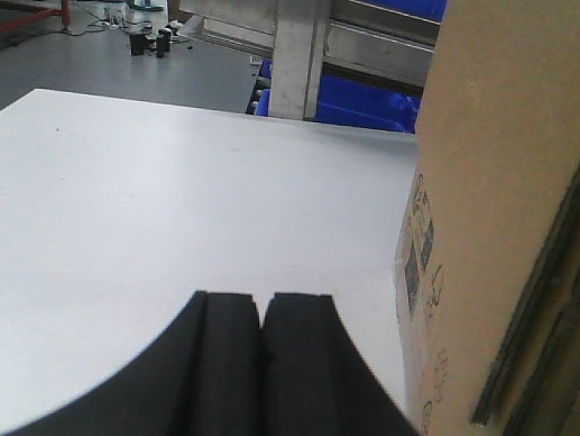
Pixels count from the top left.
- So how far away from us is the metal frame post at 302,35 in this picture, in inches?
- Around 27.6 in
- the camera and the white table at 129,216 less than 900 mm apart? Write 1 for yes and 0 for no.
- 1
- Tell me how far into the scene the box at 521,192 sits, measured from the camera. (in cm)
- Around 17.1 cm
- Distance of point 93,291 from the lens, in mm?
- Around 379 mm
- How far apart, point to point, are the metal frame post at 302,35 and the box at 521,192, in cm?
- Around 57.9 cm
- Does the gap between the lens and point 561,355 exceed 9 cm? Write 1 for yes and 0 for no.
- 1
